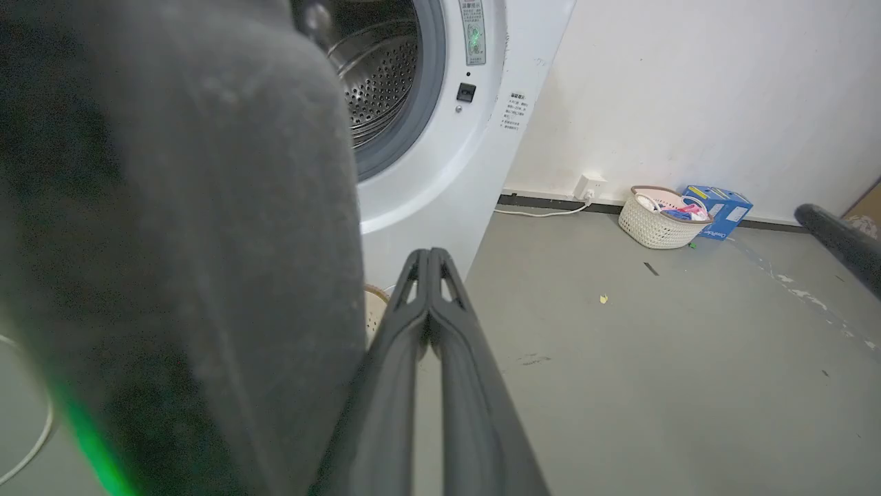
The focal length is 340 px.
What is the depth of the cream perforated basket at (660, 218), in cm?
120.0
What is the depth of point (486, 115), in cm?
45.4
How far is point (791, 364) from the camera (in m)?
0.884
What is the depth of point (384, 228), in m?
0.526
